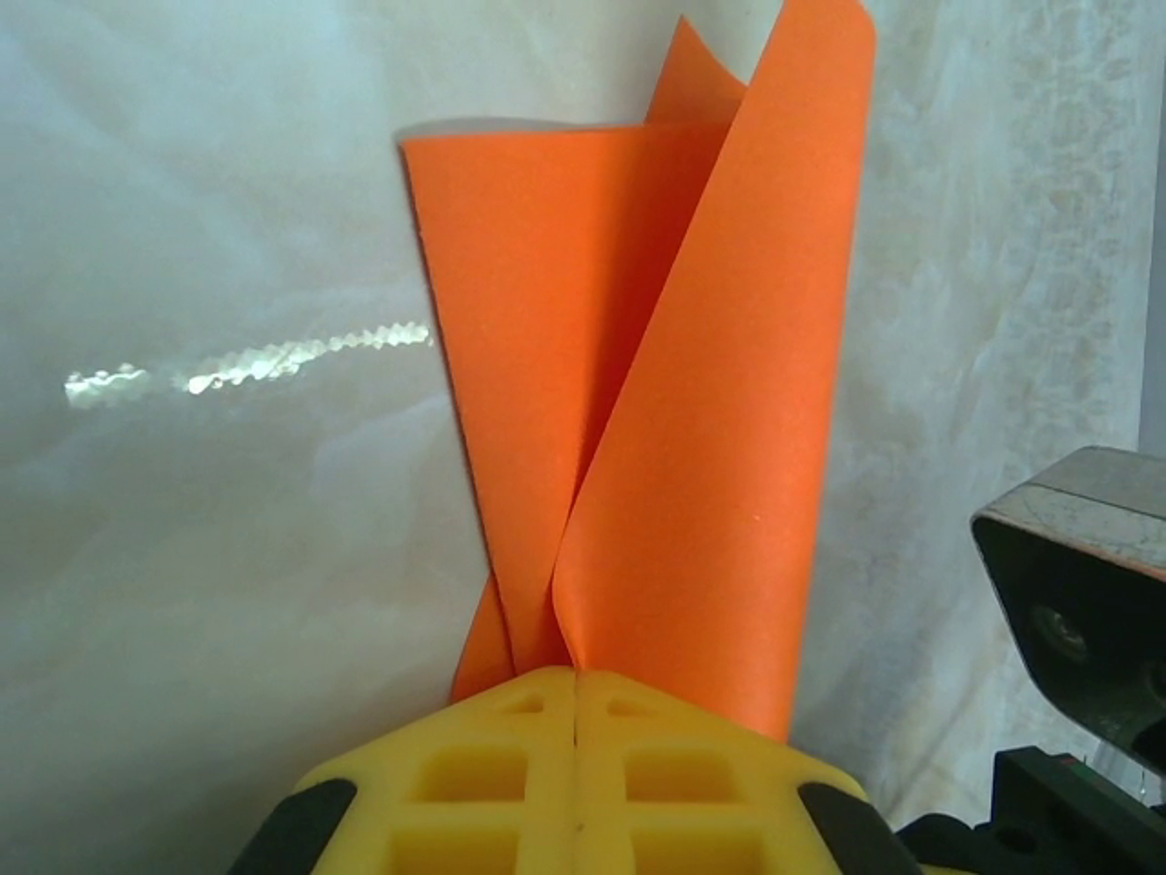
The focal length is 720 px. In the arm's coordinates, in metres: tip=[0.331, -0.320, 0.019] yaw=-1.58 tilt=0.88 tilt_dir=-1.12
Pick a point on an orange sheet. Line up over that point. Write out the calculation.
Orange sheet: pixel (638, 281)
Spot straight below the gripper: (557, 696)
Error right in the image: about 0.008 m
Error up in the image: about 0.055 m
Image right, in the arm's axes = (cos(yaw), sin(yaw)) = (cos(-1.58), sin(-1.58)) = (-0.009, -1.000)
Image up, in the arm's axes = (-sin(yaw), cos(yaw)) = (1.000, -0.009)
Move = error right * image right + error up * image up = 0.008 * (-0.009, -1.000) + 0.055 * (1.000, -0.009) = (0.055, -0.008) m
Goal = tip + move = (0.331, -0.320) + (0.055, -0.008) = (0.386, -0.328) m
Distance to move = sqrt(0.055^2 + (-0.008)^2) = 0.056 m
Lined up before the move (within 0.02 m)? 0.056 >= 0.02, so no
